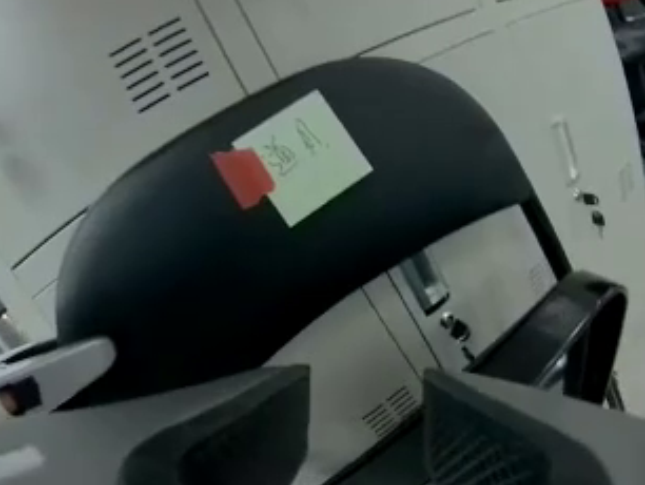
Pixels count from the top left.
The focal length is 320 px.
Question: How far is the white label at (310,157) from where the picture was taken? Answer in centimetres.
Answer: around 23.3 cm

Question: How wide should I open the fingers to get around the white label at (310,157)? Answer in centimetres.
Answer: around 6.5 cm

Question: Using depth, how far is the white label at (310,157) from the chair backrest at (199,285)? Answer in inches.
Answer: around 4.9 in

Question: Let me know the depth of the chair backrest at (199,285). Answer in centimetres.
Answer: around 21.3 cm

